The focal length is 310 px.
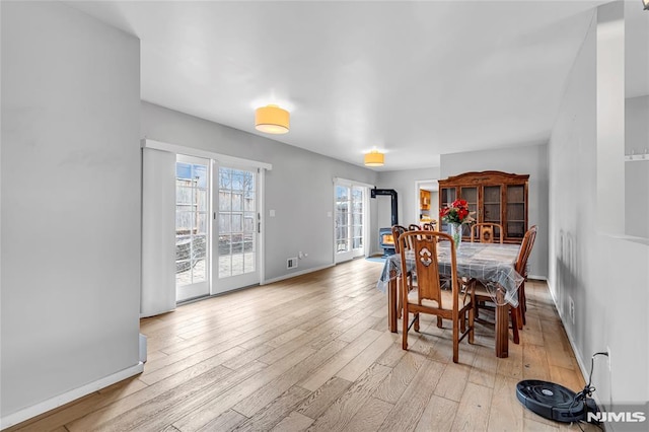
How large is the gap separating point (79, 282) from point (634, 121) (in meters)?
5.03

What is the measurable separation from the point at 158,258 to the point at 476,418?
3.28 metres

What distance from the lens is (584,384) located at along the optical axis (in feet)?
6.52

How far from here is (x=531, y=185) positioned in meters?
5.46

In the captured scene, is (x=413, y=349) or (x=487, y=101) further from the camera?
(x=487, y=101)

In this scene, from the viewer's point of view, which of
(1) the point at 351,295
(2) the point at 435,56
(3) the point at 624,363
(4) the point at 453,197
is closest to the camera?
(3) the point at 624,363

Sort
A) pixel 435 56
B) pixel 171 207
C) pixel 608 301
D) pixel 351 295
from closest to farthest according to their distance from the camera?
pixel 608 301 < pixel 435 56 < pixel 171 207 < pixel 351 295

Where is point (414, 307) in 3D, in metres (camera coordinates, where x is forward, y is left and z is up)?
(2.48, -0.73, -0.74)

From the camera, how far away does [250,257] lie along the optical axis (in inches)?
188

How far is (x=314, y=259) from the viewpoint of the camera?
6098mm

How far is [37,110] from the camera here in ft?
5.65

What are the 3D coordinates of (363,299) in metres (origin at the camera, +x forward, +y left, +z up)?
(4.05, -0.52, -1.11)

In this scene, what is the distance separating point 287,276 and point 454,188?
3.54 m

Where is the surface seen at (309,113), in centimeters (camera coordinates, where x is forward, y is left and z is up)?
(372, 18, 125)

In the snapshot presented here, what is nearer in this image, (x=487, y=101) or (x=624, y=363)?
(x=624, y=363)

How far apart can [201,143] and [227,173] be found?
59 cm

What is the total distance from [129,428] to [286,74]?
269 centimetres

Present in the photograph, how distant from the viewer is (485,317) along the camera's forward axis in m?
3.36

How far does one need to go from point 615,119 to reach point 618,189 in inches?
15.9

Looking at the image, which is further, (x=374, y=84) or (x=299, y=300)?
(x=299, y=300)

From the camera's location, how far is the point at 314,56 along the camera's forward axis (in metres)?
2.39

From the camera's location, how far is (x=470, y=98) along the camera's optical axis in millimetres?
3301

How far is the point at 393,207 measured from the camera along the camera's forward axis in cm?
811
